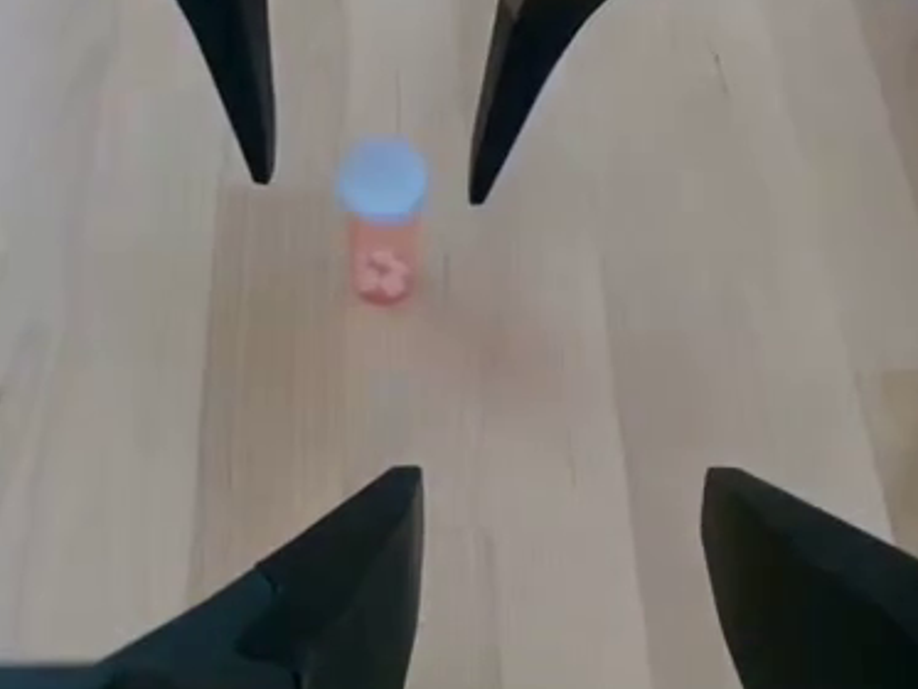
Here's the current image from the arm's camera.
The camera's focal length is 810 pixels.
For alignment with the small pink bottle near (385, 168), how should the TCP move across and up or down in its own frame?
4.0 cm left and 3.1 cm up
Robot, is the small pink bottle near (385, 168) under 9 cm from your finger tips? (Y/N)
N
